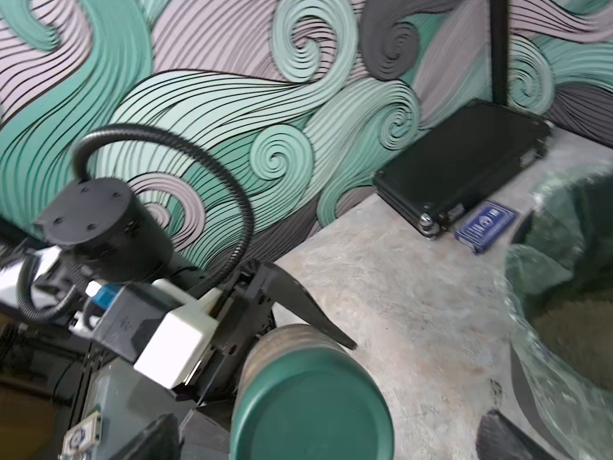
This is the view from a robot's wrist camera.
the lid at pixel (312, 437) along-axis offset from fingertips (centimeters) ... 2.9
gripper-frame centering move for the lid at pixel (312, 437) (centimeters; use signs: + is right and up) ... -0.5, -4.7
